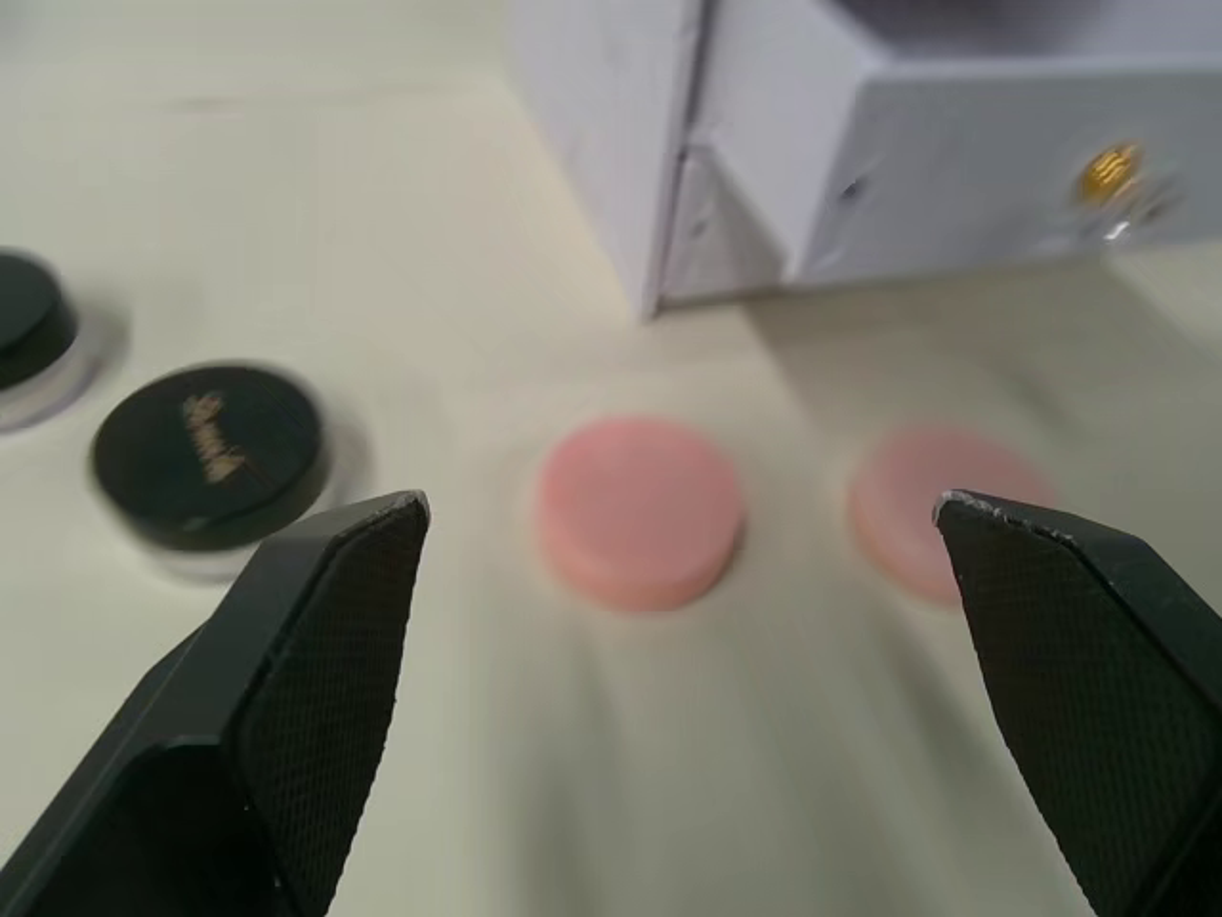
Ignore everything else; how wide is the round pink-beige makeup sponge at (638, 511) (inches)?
Approximately 2.1 in.
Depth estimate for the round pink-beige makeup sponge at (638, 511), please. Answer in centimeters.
Approximately 19.6 cm.
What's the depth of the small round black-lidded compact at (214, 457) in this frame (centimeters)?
Approximately 17.2 cm.
